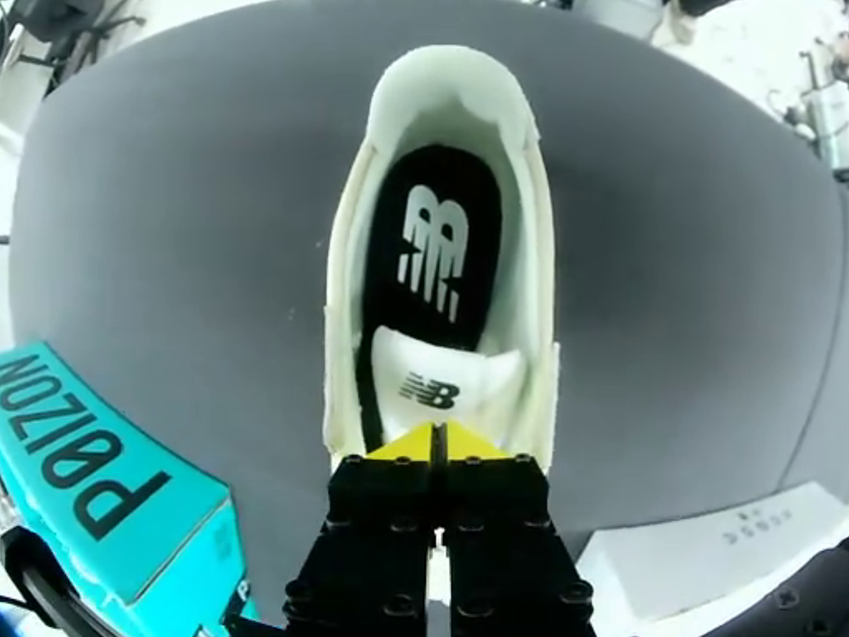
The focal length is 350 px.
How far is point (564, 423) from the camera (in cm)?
20.3
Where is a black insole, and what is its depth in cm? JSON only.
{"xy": [431, 262], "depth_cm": 15.7}
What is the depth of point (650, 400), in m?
0.199
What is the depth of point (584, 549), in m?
0.212
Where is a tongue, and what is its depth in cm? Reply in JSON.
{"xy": [425, 380], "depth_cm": 12.9}
